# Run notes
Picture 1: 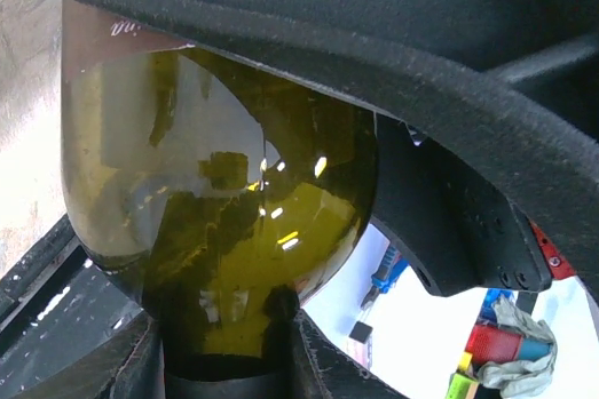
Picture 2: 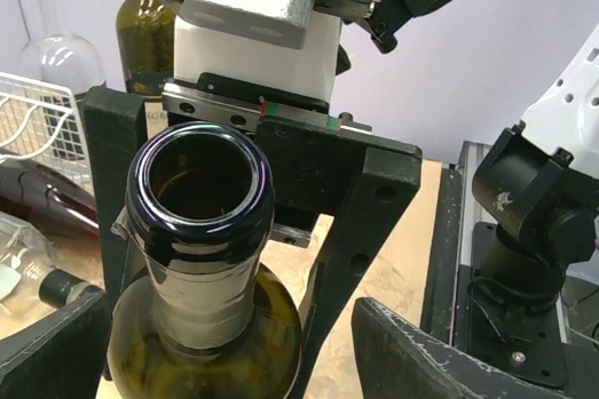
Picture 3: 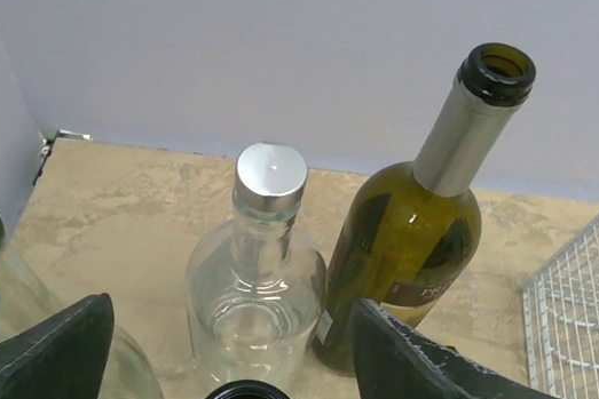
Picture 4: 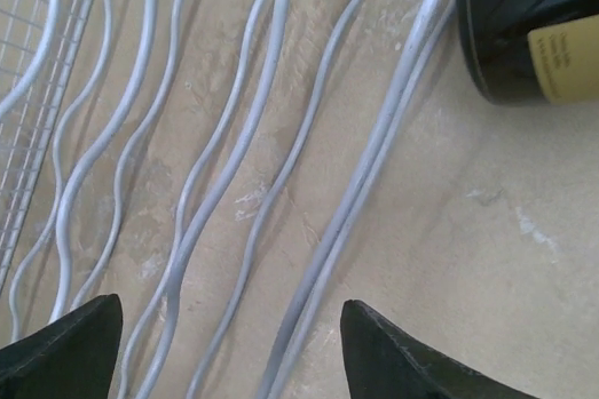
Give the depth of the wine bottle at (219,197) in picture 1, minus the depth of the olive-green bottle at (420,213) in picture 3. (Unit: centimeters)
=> -16.4 centimetres
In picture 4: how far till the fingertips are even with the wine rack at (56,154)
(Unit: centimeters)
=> 12.7 centimetres
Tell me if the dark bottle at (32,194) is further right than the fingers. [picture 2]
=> no
